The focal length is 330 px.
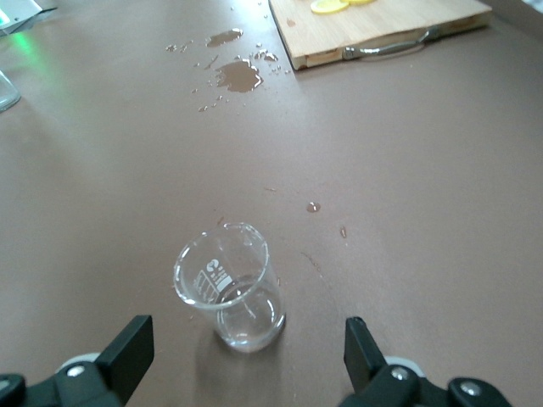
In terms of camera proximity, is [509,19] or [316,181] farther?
[509,19]

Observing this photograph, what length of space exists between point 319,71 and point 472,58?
6.48 inches

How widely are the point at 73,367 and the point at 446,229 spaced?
213 mm

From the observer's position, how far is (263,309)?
0.203 m

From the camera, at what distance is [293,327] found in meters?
0.191

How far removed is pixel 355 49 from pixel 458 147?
19.6 centimetres

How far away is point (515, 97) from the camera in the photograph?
292 millimetres

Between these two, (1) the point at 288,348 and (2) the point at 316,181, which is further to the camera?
(2) the point at 316,181

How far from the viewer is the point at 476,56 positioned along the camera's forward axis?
13.83 inches

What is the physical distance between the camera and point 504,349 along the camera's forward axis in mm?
162

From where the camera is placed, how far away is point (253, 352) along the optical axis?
186mm

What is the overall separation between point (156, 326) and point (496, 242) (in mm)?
221

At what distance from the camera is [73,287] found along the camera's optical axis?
0.801ft

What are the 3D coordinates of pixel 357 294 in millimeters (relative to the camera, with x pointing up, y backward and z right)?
(-54, -197, 50)

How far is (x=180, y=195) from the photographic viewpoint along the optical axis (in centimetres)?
29.1

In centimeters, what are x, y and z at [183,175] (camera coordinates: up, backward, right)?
(2.8, -31.1, -8.5)

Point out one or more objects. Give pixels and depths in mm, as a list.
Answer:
- cup (233,289): 211 mm

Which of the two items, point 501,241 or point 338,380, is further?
point 501,241
